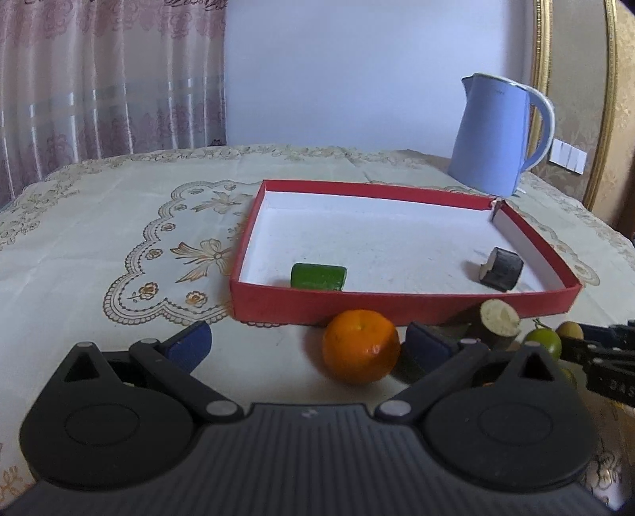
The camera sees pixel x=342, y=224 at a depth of 317mm.
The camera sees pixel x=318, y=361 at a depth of 173mm.
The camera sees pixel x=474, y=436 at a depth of 45mm.
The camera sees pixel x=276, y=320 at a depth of 193mm.
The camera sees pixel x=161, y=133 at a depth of 954mm.
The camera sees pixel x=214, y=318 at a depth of 196mm.
